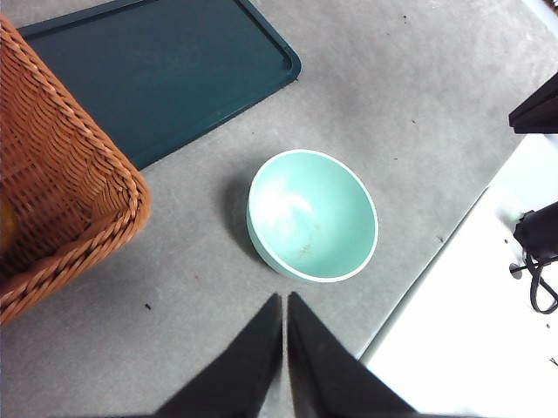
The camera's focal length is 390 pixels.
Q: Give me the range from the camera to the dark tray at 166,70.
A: 393 mm
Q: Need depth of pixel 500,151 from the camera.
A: 564 mm
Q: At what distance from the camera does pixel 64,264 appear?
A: 240 mm
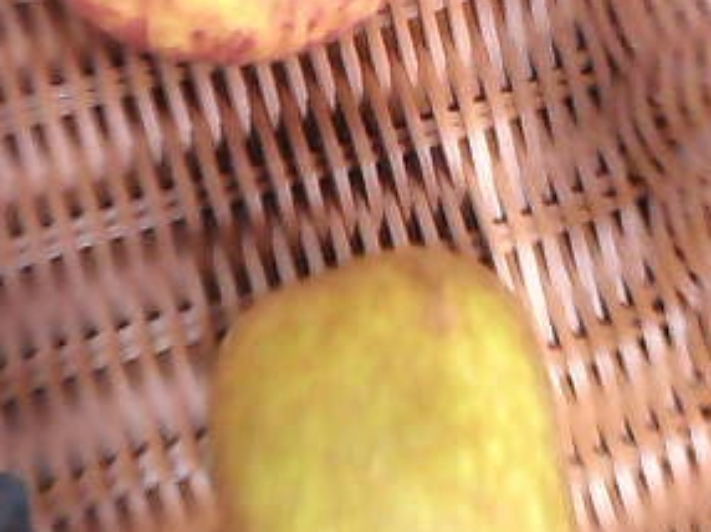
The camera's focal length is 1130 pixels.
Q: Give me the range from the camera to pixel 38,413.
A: 198 mm
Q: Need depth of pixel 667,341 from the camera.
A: 207 mm
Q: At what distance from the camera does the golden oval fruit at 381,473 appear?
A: 151 mm
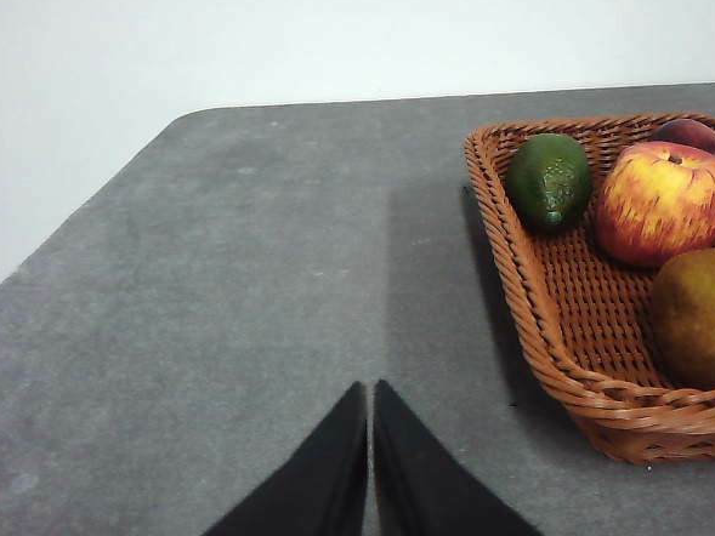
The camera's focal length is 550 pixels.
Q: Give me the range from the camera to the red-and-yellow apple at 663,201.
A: 296 mm
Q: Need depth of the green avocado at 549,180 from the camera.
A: 351 mm
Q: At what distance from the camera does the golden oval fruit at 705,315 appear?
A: 236 mm
